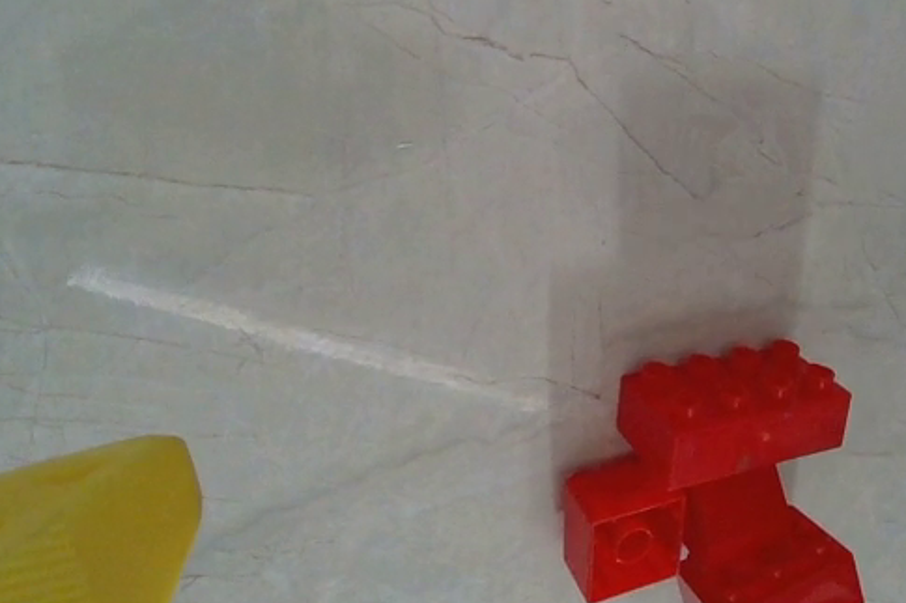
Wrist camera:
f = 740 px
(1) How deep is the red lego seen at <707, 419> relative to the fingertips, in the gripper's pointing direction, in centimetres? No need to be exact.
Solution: 9 cm.
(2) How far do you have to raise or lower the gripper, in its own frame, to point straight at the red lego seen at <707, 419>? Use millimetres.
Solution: Down 74 mm.
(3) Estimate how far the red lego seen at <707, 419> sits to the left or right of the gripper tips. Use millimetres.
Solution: Right 41 mm.
